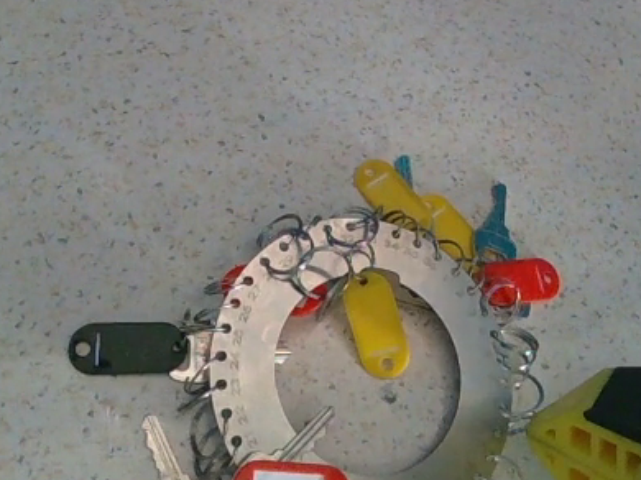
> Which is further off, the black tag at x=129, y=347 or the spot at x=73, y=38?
The spot at x=73, y=38
